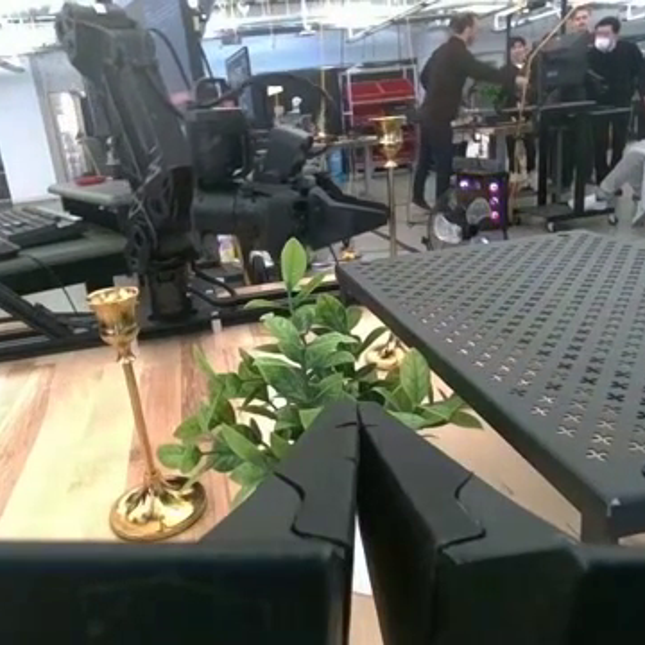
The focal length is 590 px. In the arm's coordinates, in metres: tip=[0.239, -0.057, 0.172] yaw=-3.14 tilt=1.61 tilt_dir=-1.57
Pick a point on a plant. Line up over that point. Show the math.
Plant: pixel (301, 373)
Where the gripper would land: (369, 644)
Offset right in the picture ≈ -0.014 m
Offset up in the picture ≈ 0.147 m
Picture right, in the arm's axes = (cos(yaw), sin(yaw)) = (cos(-3.14), sin(-3.14)) = (-1.000, -0.002)
Picture up, in the arm's axes = (-sin(yaw), cos(yaw)) = (0.002, -1.000)
Move = offset right × picture right + offset up × picture up = -0.014 × (-1.000, -0.002) + 0.147 × (0.002, -1.000) = (0.014, -0.147) m
Goal = tip + move = (0.239, -0.057) + (0.014, -0.147) = (0.253, -0.204) m
Length of the move = √(0.014² + (-0.147)²) = 0.148 m
Lined up to begin with (within 0.02 m)? 0.148 ≥ 0.02, so no
